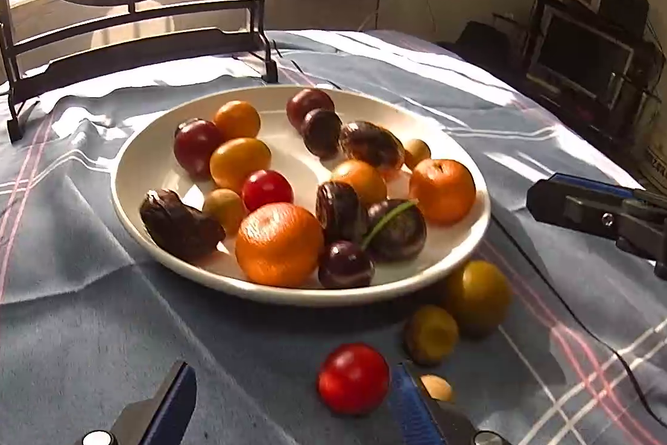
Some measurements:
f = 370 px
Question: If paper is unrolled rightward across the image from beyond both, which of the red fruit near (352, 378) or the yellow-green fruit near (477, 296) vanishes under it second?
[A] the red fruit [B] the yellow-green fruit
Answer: B

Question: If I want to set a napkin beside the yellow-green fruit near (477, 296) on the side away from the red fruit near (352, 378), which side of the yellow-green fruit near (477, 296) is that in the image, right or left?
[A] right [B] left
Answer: A

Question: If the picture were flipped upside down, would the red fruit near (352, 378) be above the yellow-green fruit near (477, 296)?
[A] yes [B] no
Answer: A

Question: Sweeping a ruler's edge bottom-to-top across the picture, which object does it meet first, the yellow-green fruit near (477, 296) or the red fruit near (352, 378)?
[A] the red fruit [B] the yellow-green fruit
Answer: A

